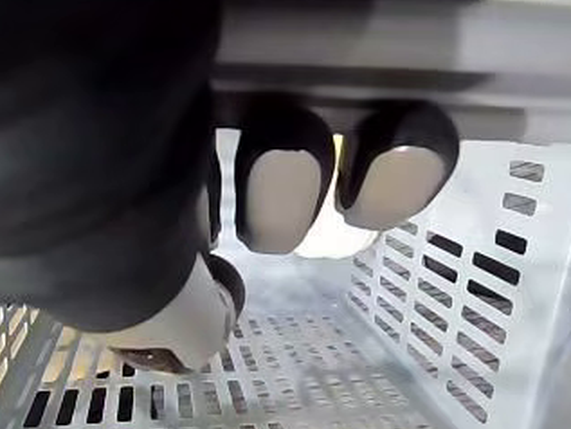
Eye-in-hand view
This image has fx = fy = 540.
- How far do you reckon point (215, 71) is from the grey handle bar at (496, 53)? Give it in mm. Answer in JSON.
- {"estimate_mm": 40}
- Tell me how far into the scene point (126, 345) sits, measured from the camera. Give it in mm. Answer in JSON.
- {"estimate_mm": 97}
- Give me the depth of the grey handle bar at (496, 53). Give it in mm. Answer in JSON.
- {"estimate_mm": 85}
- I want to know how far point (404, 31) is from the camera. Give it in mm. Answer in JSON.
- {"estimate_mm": 82}
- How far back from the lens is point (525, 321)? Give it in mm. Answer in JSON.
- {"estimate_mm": 224}
